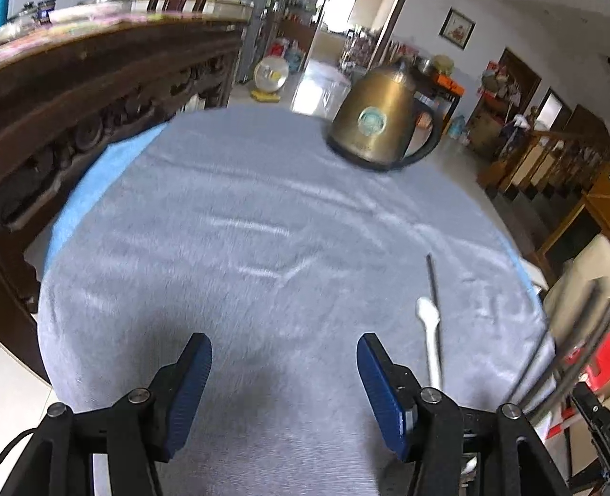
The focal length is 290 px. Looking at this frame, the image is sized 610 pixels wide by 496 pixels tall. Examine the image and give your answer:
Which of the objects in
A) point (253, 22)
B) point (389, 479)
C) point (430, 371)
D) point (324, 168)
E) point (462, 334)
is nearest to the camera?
point (389, 479)

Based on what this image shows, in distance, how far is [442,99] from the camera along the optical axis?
3.552m

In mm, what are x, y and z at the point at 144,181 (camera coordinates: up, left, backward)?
(91, 213, -344)

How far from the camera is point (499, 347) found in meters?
0.356

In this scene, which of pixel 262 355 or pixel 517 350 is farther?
pixel 517 350

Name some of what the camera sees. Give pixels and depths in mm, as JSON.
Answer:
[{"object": "white spoon", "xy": [431, 337], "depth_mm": 323}]

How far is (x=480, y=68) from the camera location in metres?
3.507

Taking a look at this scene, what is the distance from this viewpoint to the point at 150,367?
204 millimetres

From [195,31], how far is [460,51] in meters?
4.834

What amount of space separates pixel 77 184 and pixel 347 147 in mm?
480

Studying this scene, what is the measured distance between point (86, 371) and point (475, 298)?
51.1 cm

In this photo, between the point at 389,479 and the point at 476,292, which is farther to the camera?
the point at 476,292

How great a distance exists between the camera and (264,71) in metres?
2.242

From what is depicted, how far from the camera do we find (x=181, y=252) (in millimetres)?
294

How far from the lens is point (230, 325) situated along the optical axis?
258 mm

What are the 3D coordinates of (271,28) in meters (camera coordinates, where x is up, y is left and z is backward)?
(2.619, 0.339, -2.767)

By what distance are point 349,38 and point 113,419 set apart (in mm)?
5184

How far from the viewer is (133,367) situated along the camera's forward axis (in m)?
0.198
